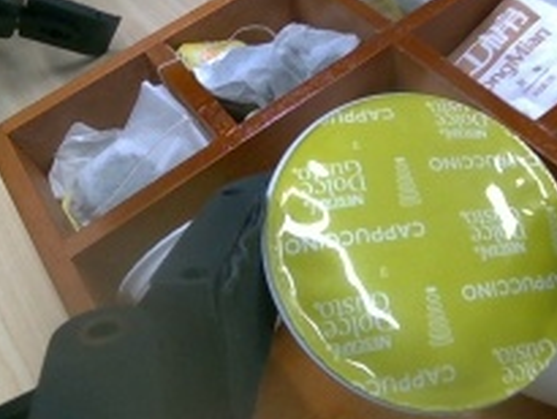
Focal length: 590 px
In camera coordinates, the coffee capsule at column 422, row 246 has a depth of 8 cm.
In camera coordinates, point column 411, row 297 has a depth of 8 cm.
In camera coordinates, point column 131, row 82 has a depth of 23 cm.
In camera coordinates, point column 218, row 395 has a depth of 8 cm.
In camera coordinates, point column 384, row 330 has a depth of 8 cm.
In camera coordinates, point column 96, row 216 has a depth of 20 cm.
